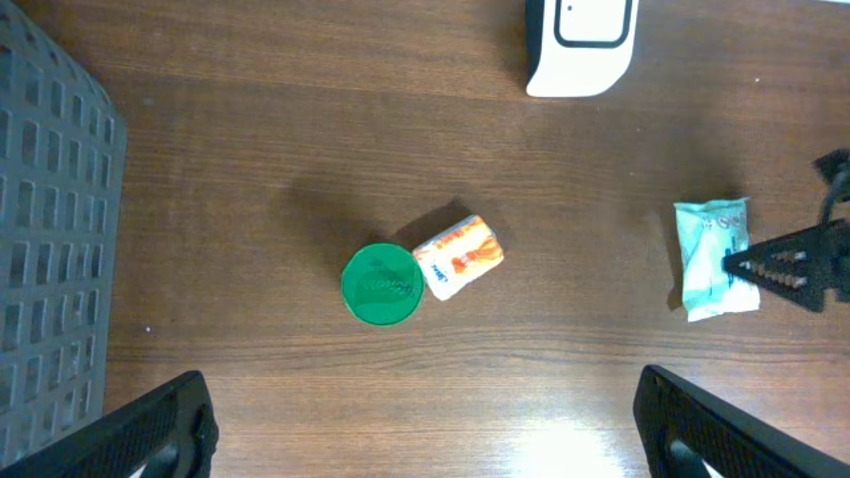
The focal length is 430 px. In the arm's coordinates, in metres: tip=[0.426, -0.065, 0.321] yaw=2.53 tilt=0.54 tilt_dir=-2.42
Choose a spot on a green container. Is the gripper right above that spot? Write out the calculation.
Green container: at (381, 274)
Where the gripper would land: (381, 302)
Offset right in the image ~ 0.000 m
Offset up in the image ~ 0.023 m
Image right, in the arm's axes = (cos(yaw), sin(yaw)) = (cos(2.53), sin(2.53)) = (-0.819, 0.574)
Image up, in the arm's axes = (-sin(yaw), cos(yaw)) = (-0.574, -0.819)
Move = offset right * image right + offset up * image up = 0.000 * (-0.819, 0.574) + 0.023 * (-0.574, -0.819) = (-0.013, -0.019) m
New position = tip + move = (0.426, -0.065) + (-0.013, -0.019) = (0.413, -0.084) m
Distance to move = sqrt((-0.013)**2 + (-0.019)**2) = 0.023 m
Lined up (within 0.02 m)? 0.023 >= 0.02, so no
